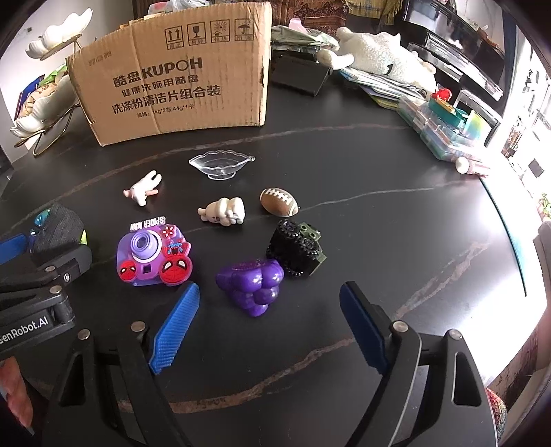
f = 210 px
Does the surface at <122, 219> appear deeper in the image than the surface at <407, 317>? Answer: Yes
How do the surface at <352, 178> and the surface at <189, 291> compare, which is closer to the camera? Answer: The surface at <189, 291>
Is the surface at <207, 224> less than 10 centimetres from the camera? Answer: No
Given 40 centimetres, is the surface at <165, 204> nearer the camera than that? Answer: Yes
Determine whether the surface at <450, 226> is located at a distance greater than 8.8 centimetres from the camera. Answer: Yes
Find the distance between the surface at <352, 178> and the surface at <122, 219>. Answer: 22.6 centimetres
